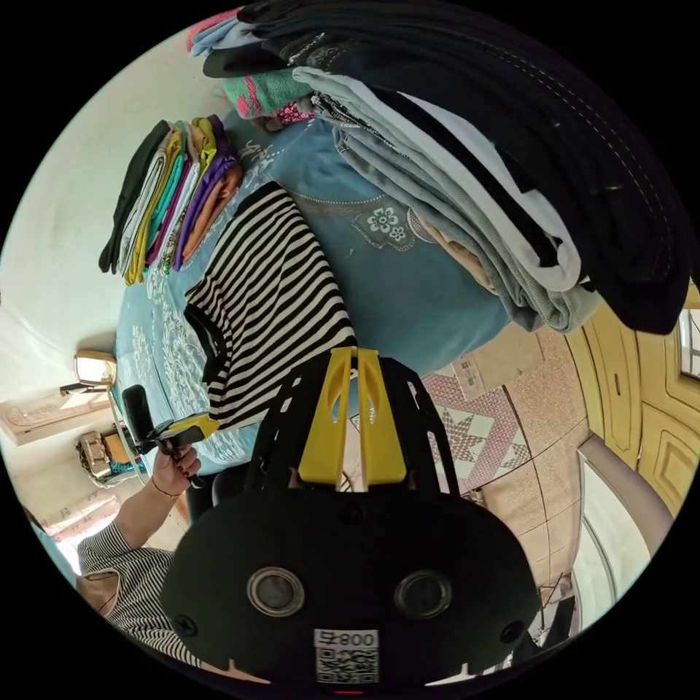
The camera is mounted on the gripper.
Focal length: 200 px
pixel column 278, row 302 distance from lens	241 millimetres
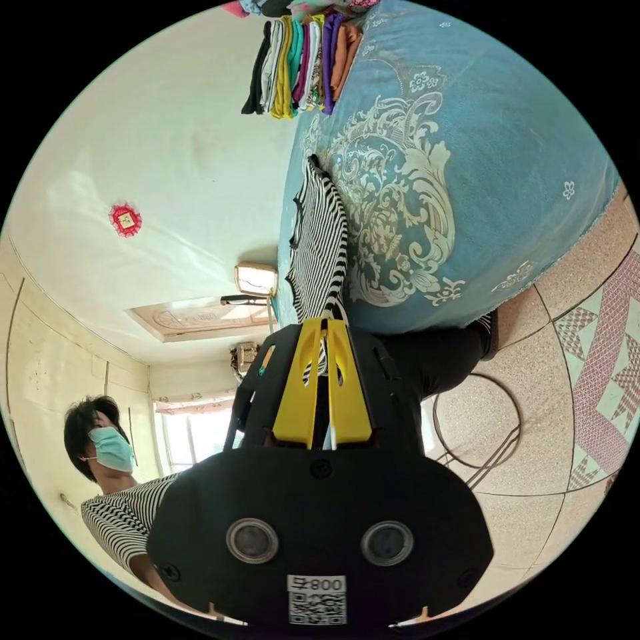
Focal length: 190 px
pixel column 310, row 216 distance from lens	490 millimetres
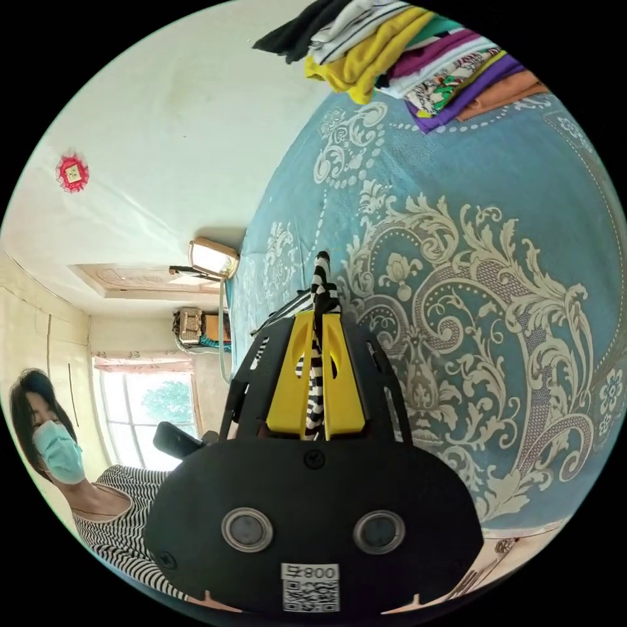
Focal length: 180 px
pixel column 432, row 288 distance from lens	151 millimetres
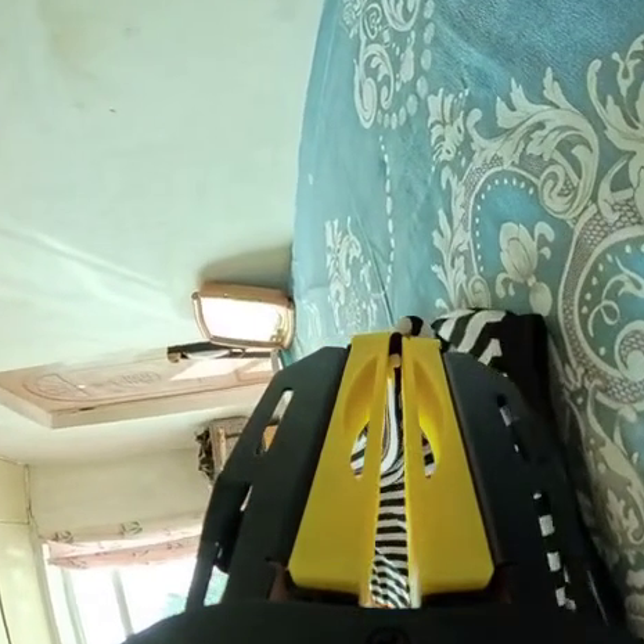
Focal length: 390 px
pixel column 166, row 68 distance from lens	591 millimetres
